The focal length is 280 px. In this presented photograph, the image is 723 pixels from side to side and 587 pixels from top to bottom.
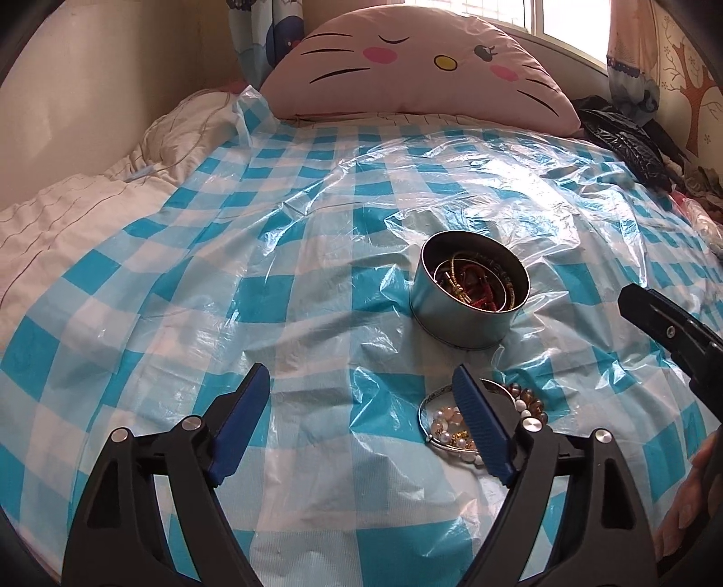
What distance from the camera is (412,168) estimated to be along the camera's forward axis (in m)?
0.461

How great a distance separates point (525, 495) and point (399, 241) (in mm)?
260

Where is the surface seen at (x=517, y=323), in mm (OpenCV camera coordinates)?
(139, 26, 217)

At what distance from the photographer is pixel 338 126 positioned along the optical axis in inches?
26.80

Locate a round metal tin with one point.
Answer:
[468, 298]

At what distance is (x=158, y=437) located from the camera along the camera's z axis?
0.061 m

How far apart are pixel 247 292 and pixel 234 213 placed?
165 millimetres

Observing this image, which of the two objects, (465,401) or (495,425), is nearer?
(495,425)

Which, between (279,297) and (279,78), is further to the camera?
(279,78)

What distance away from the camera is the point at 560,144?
0.586 m

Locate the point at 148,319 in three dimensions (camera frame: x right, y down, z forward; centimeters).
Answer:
(-17.5, 2.1, 18.3)

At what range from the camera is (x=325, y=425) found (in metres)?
0.151

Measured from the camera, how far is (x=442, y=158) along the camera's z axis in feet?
1.667

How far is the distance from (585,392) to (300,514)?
22.0 cm

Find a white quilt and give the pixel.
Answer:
[68,212]

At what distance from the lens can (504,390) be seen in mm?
176

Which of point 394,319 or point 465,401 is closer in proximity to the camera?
point 465,401

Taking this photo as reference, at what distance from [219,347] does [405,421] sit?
149 millimetres

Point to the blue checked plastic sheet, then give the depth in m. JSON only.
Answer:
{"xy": [271, 280], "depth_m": 0.257}

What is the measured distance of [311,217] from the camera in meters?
0.329
